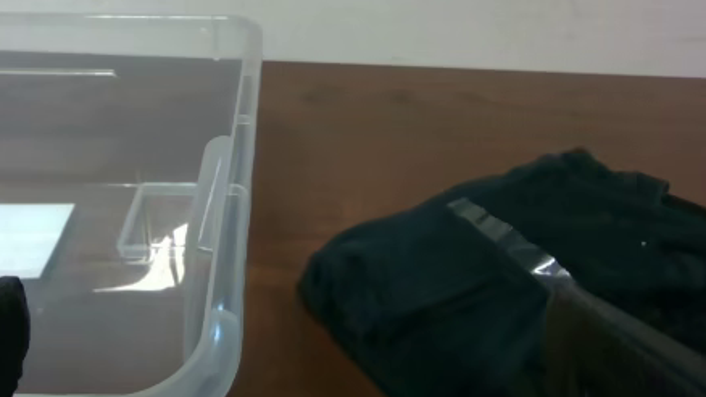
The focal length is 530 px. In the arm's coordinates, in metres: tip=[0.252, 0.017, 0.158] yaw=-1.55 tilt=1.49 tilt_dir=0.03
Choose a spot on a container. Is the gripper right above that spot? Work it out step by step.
Container: at (7, 144)
Spot straight below the gripper: below the picture
Error right in the picture ≈ -0.204 m
Error up in the picture ≈ 0.256 m
Picture right, in the arm's axes = (cos(yaw), sin(yaw)) = (cos(-1.55), sin(-1.55)) = (0.021, -1.000)
Picture up, in the arm's axes = (-sin(yaw), cos(yaw)) = (1.000, 0.021)
Move = error right × picture right + error up × picture up = -0.204 × (0.021, -1.000) + 0.256 × (1.000, 0.021) = (0.252, 0.209) m
New position = tip + move = (0.252, 0.017) + (0.252, 0.209) = (0.504, 0.226) m
Distance to move = √(0.252² + 0.209²) = 0.327 m
Lined up (within 0.02 m)? 0.327 ≥ 0.02, so no
